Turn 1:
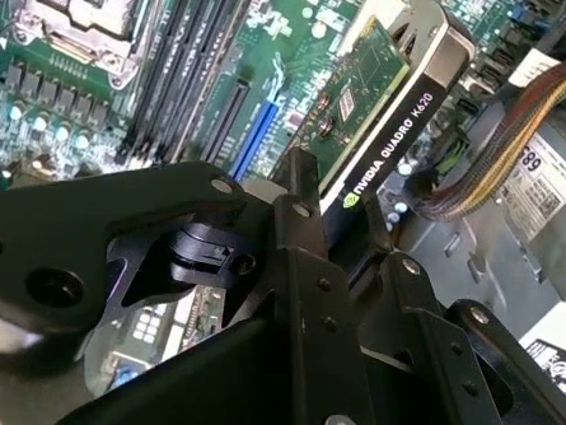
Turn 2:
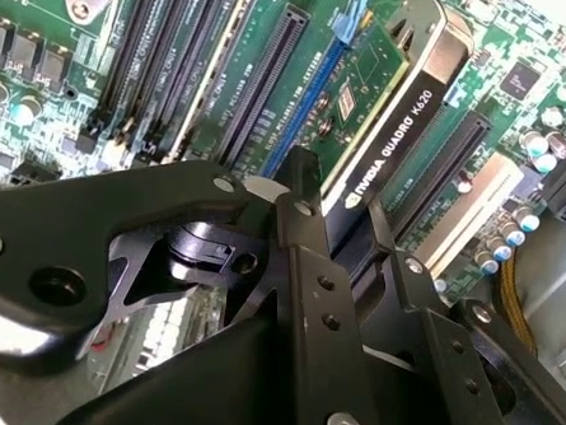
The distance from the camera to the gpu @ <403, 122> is 12.9 centimetres.
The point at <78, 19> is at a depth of 17.9 centimetres.
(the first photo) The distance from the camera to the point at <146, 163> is 32.3 centimetres.
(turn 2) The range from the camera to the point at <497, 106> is 19.3 centimetres.
